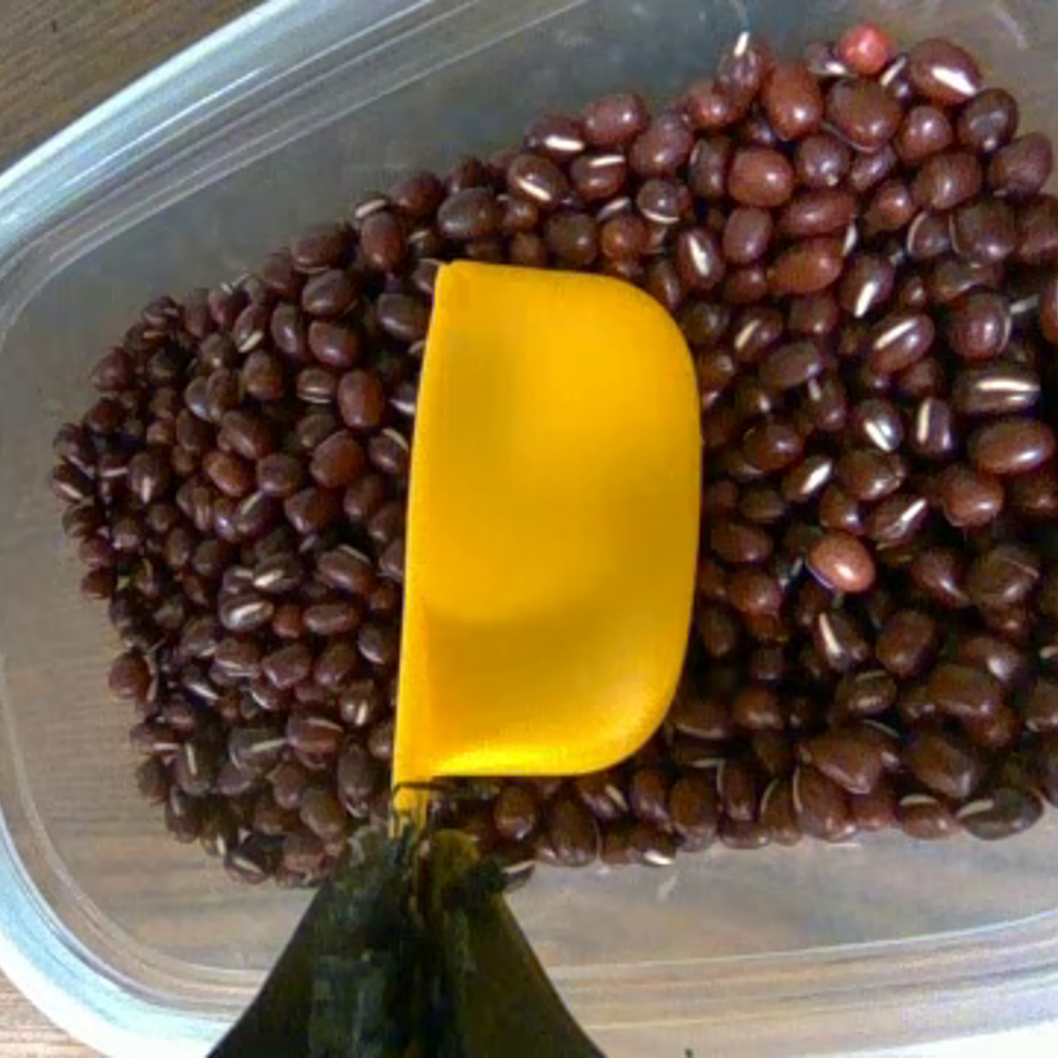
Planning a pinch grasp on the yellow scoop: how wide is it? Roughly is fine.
Approximately 3 cm.
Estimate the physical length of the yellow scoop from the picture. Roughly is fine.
Approximately 6 cm.
